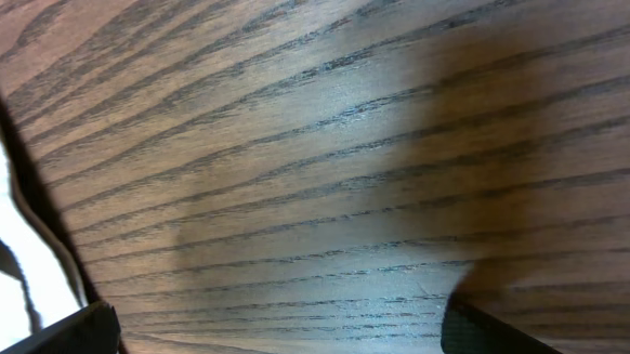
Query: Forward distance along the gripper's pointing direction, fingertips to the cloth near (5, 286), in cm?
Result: about 5.5 centimetres
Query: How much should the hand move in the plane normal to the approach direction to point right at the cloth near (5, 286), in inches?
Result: left 5.0 inches, down 1.4 inches
